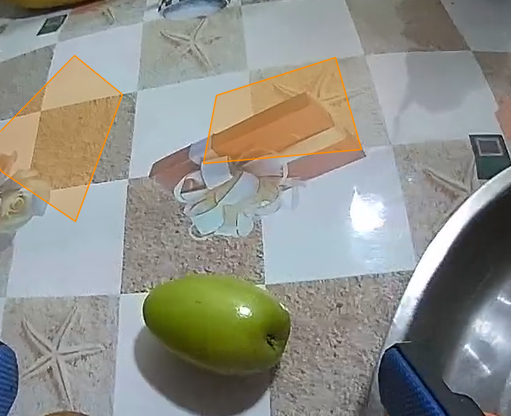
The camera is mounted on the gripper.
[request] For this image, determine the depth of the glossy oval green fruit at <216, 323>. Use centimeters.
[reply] In camera coordinates, the glossy oval green fruit at <216, 323> has a depth of 15.6 centimetres.
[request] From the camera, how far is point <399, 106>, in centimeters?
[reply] Point <399, 106> lies at roughly 22.6 centimetres from the camera.
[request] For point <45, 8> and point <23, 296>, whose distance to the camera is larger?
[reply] Measured from the camera, the farther of point <45, 8> and point <23, 296> is point <45, 8>.
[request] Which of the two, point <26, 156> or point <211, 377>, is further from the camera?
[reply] When point <26, 156> and point <211, 377> are compared by camera distance, the farther is point <26, 156>.
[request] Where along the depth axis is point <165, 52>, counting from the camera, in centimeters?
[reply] The camera's distance to point <165, 52> comes out to 26.9 centimetres.
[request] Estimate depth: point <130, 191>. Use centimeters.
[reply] Point <130, 191> lies at roughly 22.6 centimetres from the camera.
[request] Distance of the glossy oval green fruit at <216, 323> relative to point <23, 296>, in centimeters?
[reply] Taking depth into account, point <23, 296> and the glossy oval green fruit at <216, 323> are 11.6 centimetres apart.
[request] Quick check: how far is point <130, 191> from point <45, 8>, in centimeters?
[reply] Straight-line distance, point <130, 191> to point <45, 8>: 22.0 centimetres.
